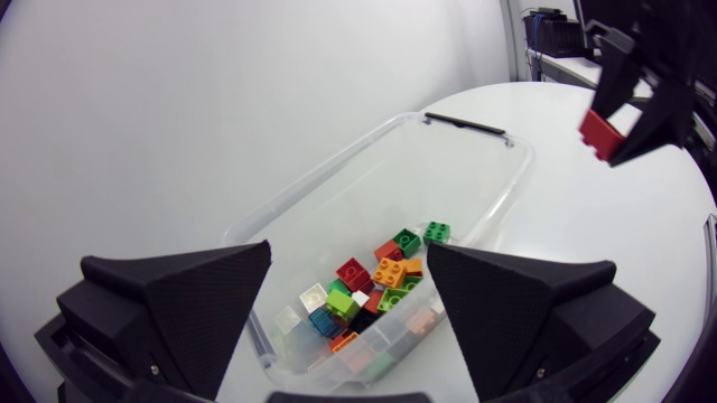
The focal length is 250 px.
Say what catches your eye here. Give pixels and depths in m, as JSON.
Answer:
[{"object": "container", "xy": [335, 168], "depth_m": 0.288}]

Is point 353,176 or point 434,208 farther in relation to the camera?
point 434,208

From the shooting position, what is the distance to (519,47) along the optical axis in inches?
25.58

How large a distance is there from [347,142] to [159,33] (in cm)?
48.3

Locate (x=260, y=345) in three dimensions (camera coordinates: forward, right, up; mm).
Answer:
(136, -58, -108)

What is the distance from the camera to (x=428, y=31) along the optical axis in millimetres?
674

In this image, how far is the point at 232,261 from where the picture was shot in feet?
0.236

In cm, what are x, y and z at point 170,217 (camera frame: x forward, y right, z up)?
(39.5, -33.6, -6.7)

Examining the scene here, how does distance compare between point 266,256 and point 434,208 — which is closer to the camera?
point 266,256

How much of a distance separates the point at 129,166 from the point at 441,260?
479 millimetres

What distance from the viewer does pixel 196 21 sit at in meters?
0.319

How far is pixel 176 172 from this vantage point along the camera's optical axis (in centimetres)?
38.5

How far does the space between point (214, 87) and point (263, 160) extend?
0.582ft

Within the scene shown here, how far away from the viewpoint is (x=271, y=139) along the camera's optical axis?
19.33 inches

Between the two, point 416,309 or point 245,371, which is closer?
point 416,309

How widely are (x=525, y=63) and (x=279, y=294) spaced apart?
994 mm

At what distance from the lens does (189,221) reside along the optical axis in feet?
1.386

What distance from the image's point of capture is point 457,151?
0.275 metres
